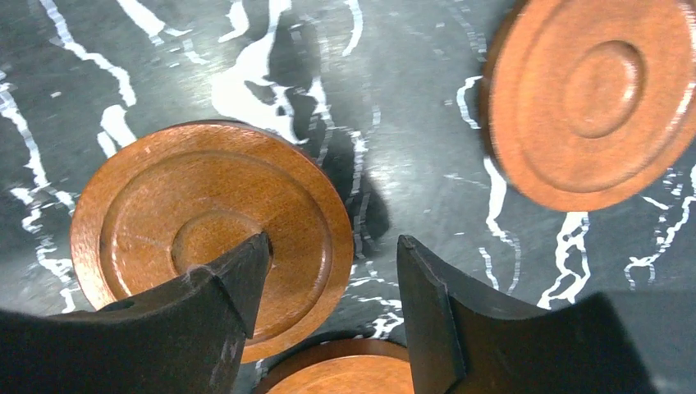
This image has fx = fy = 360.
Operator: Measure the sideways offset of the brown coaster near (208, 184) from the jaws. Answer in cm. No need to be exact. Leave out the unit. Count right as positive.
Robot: -5
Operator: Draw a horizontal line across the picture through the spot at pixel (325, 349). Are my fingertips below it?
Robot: no
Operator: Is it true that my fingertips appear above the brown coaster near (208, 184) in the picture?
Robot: no
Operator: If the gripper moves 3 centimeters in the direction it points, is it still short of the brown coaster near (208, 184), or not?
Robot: no
